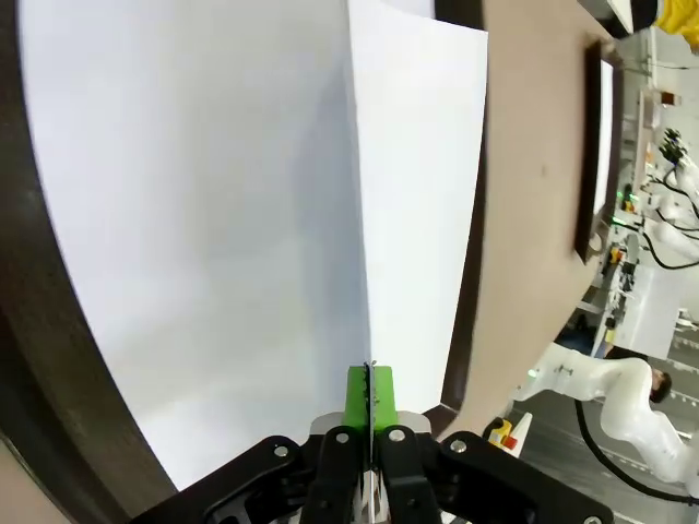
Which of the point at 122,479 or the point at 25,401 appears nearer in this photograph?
the point at 25,401

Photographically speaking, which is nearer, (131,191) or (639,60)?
(131,191)

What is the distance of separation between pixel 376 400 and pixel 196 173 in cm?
10.5

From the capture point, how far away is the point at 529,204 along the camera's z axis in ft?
1.299

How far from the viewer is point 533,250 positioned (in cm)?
44.3

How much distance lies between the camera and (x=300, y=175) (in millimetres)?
177

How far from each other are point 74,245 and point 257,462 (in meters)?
0.095

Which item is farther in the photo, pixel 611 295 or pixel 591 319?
pixel 591 319

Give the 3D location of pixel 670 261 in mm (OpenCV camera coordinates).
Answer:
(1935, -21, 1802)

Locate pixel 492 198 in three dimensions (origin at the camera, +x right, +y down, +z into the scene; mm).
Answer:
(126, -58, 325)

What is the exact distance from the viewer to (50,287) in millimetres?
111

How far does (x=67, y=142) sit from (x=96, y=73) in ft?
0.083

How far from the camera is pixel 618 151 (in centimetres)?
68.7

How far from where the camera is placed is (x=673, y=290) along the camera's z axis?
181.7 centimetres

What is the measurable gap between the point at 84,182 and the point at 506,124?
320 mm

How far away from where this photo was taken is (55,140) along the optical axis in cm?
10.0

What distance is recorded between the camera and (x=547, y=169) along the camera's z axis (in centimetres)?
41.8

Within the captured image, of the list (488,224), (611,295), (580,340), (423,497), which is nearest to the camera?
(423,497)

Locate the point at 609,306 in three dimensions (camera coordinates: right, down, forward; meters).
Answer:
(1.652, 0.259, 2.092)

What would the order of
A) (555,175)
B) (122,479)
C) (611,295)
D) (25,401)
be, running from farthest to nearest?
(611,295)
(555,175)
(122,479)
(25,401)

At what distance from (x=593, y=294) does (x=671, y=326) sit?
582 mm

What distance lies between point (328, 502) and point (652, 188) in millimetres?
3234

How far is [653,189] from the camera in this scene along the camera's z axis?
7.466 ft
